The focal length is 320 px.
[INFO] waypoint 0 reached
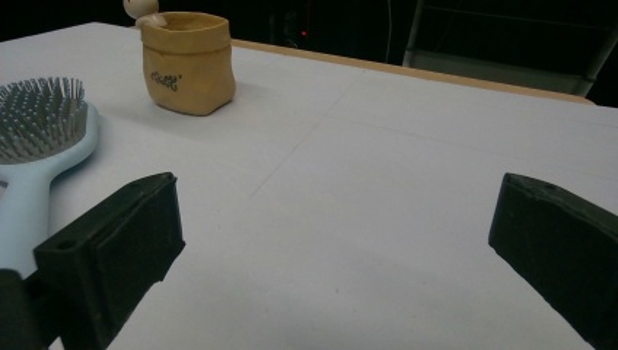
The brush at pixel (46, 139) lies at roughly 211 millimeters from the camera.
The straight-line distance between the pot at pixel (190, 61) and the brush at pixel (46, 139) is 119 millimeters.
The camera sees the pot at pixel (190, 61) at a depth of 268 millimeters.
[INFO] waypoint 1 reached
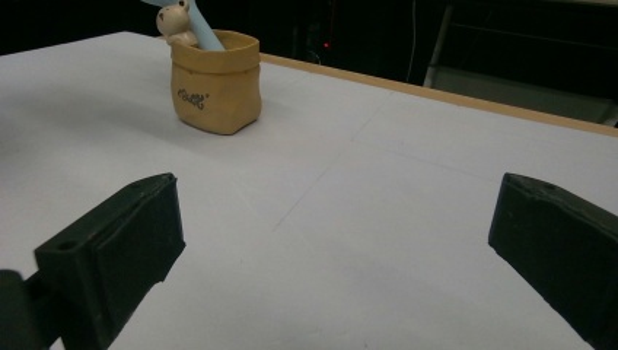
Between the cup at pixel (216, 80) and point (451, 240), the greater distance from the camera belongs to the cup at pixel (216, 80).
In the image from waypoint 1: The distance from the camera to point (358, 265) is 180 millimeters.
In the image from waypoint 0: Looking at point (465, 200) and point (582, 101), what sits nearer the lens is point (465, 200).
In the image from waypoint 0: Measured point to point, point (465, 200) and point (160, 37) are 264 millimeters apart.
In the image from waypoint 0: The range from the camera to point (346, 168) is 237 millimeters.
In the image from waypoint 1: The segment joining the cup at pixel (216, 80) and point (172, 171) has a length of 83 millimeters.
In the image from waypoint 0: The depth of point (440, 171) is 237 millimeters.
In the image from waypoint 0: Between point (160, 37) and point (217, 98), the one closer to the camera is point (160, 37).
